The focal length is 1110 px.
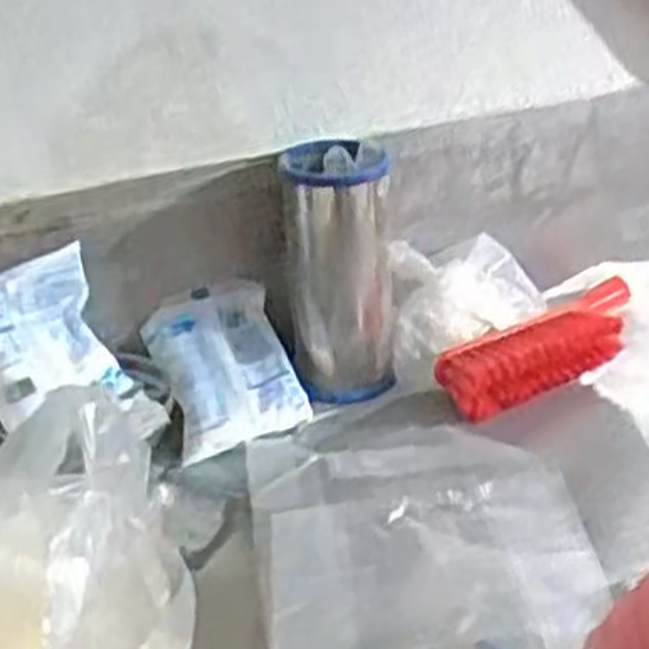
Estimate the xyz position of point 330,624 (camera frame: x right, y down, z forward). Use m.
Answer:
(0.004, 0.196, 0.735)

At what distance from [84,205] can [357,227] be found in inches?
9.71

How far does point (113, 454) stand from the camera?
0.749 meters

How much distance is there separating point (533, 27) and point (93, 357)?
604mm

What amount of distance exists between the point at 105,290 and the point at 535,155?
48.5cm

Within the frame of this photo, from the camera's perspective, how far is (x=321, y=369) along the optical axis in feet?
3.534

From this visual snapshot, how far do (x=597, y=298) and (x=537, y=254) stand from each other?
100 mm

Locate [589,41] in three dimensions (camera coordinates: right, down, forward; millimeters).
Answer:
(296, -316, 1225)

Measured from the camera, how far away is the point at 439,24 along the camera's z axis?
1183 mm

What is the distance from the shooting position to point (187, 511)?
89.1 cm

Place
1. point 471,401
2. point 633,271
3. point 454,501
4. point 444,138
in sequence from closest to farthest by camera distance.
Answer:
point 454,501 < point 471,401 < point 444,138 < point 633,271

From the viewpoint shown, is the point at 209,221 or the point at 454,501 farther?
the point at 209,221

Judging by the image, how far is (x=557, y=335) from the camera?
3.448 feet

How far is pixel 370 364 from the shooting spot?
1.087 meters

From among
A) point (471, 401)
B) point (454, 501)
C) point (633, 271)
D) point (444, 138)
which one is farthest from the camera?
point (633, 271)

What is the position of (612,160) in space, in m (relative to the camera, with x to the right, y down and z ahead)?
(0.319, -0.181, 1.216)

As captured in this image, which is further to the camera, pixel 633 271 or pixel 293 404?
pixel 633 271

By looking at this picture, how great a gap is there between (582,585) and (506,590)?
2.05 inches

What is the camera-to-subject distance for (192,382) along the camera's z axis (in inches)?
38.74

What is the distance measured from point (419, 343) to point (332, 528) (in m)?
0.253

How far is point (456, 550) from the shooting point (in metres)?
0.803

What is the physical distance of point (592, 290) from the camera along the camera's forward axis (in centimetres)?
116.8
